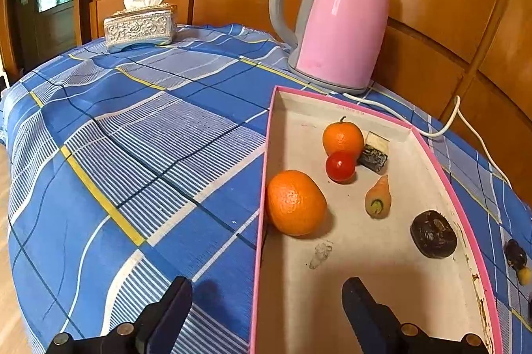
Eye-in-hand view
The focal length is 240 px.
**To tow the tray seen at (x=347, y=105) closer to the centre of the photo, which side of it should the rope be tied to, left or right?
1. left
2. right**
1

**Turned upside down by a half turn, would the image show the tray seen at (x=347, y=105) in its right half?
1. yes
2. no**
2

